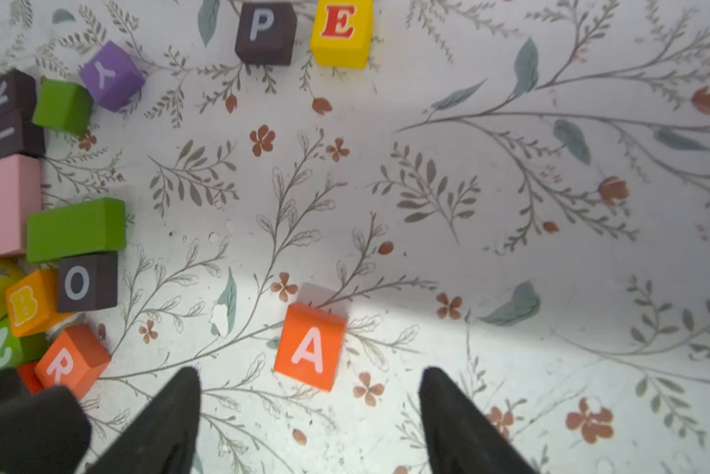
Looking at the green block at <79, 229>, how wide is it (cm)? Reply in plain English. -> Edge to edge, the green block at <79, 229> spans 2.9 centimeters.
What is the longest measurement of the green block at <79, 229> (cm)? Reply in plain English. -> Physically, the green block at <79, 229> is about 6.3 centimeters in length.
Please report the distance between the lens and the pink bar at <11, 174>. [cm] Reply in plain English. -> The distance from the camera to the pink bar at <11, 174> comes out to 21.7 centimeters.
